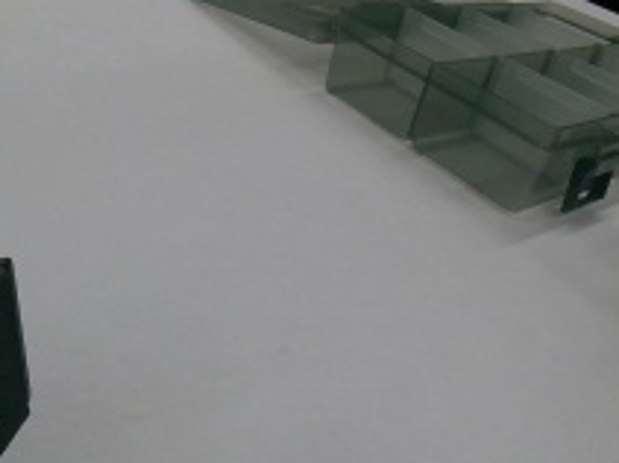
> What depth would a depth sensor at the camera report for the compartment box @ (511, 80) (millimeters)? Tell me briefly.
I'd say 310 mm.
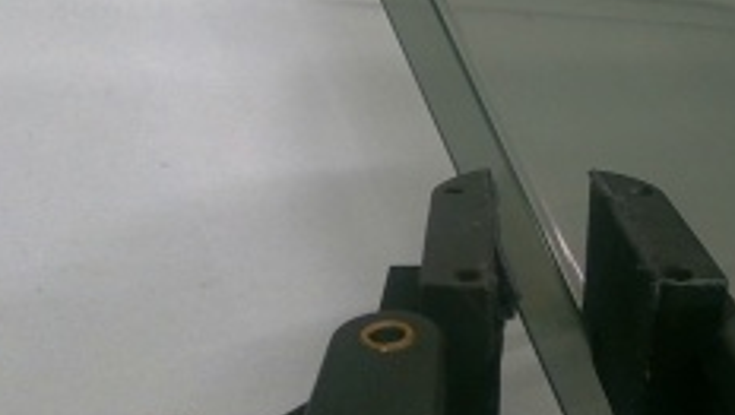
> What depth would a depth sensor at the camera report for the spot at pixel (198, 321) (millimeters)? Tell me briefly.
I'd say 112 mm.
